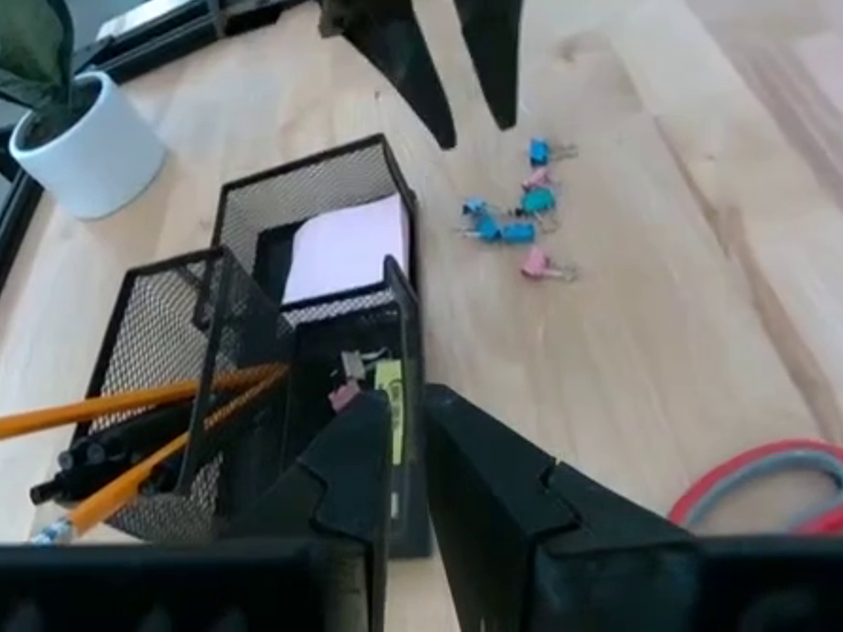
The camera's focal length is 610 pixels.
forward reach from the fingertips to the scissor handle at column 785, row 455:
8.2 centimeters
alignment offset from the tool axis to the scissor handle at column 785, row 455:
Right: 14.2 centimeters, down: 6.7 centimeters
